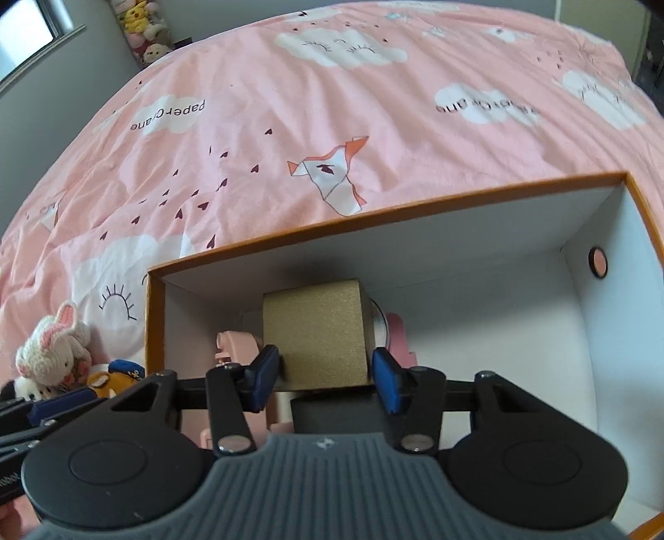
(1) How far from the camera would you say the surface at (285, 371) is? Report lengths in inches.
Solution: 6.4 inches.
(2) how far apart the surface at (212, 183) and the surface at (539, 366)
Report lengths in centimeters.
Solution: 38.4 centimeters.
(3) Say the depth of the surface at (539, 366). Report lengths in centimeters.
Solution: 18.8 centimeters.
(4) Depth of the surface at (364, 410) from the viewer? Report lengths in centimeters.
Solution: 17.0 centimeters.
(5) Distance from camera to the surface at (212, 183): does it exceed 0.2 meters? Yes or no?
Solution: Yes.
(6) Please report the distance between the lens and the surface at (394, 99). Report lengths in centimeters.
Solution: 36.7 centimeters.
